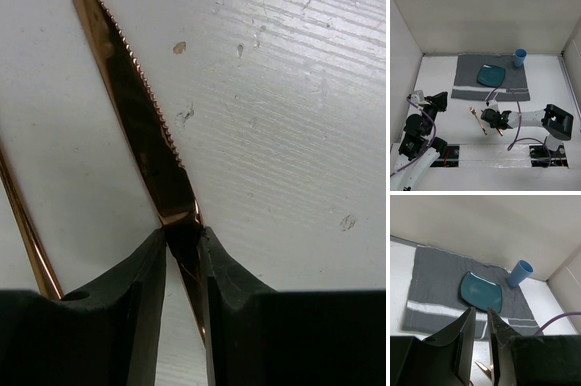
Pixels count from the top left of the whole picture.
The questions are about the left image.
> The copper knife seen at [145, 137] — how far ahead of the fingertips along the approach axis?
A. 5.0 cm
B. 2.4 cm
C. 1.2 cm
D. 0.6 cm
B
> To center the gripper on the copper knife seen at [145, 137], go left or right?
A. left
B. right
A
